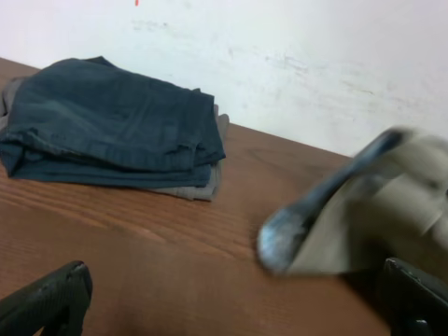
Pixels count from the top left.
In this picture, the cloth seen at <389, 216> is positioned, with respect to the dark blue garment seen at <107, 127>, to the right.
Looking at the image, the cloth seen at <389, 216> is positioned relative to the dark blue garment seen at <107, 127> in this vertical direction: down.
